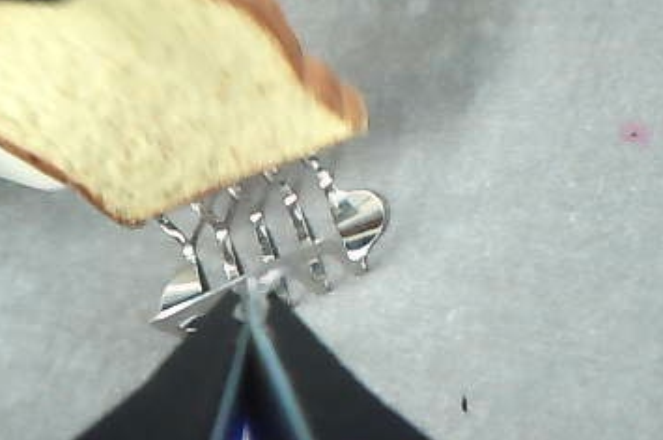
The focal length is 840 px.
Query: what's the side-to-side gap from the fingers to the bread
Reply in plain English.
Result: The lateral move that lines the hand up with the bread is 0.032 m to the left.
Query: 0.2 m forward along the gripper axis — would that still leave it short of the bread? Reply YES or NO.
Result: NO
